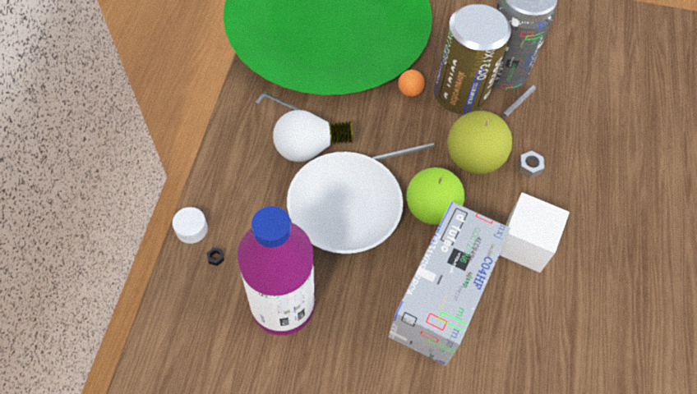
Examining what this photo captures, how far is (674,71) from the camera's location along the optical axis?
84.4 centimetres

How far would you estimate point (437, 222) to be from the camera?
0.696 meters

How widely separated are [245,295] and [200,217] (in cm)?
9.5

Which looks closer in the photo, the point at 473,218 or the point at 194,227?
the point at 473,218

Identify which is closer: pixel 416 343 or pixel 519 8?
pixel 416 343

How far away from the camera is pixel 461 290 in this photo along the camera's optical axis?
60.9 cm

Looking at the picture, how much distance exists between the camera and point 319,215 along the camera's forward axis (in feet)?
2.360

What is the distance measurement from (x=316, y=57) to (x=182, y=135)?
0.979 meters

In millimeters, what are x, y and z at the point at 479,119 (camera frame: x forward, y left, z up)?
(716, -142, 84)

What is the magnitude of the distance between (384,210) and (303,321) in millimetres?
152

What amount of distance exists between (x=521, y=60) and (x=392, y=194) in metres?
0.223

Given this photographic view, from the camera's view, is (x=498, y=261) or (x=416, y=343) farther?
(x=498, y=261)

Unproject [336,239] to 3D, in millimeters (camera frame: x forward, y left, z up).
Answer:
(705, 13, -45)

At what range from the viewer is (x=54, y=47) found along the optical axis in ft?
3.407

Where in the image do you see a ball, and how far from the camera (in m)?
(411, 83), 0.783 m

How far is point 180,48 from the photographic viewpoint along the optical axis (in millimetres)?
1867

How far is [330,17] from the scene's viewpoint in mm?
862

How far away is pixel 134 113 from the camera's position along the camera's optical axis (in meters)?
1.389
